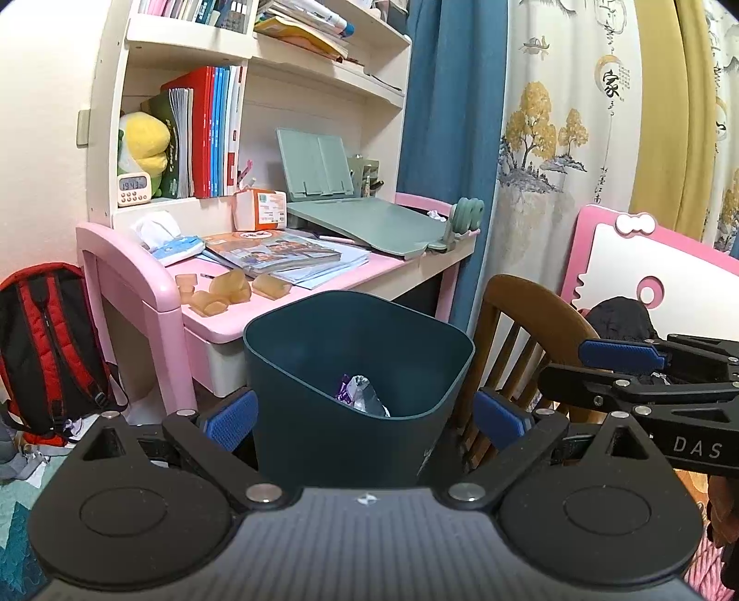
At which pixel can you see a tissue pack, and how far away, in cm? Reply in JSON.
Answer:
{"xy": [175, 247], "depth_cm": 53.7}

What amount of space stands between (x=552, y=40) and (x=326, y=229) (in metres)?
1.081

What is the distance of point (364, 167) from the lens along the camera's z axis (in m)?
1.275

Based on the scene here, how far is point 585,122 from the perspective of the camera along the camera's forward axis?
2.992 feet

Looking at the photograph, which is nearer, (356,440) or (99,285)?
(356,440)

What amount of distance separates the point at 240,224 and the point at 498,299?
55.5 cm

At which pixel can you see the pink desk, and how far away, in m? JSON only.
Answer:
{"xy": [139, 277], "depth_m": 0.352}

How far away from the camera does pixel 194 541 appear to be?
0.041 meters

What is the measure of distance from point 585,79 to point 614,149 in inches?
10.66

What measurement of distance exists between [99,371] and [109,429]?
75.4 centimetres

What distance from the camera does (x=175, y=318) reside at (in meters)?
0.361

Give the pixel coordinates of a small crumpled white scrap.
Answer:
(434,213)

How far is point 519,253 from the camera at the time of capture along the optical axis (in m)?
1.177

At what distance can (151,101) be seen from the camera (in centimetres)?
53.6

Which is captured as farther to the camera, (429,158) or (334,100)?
(429,158)

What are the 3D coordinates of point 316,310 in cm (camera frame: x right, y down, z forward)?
(-6.7, 0.5, 46.5)

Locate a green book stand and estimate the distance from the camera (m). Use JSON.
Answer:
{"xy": [369, 226], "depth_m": 0.812}

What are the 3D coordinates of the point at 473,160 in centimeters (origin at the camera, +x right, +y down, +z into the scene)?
(39.6, -54.2, 115.4)

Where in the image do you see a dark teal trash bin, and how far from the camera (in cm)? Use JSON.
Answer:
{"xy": [351, 430], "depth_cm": 27.1}

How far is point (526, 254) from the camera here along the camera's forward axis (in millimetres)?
1179

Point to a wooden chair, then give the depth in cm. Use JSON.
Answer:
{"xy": [530, 314], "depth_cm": 51.4}

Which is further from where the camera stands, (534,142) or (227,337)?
(534,142)

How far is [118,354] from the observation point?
0.727m
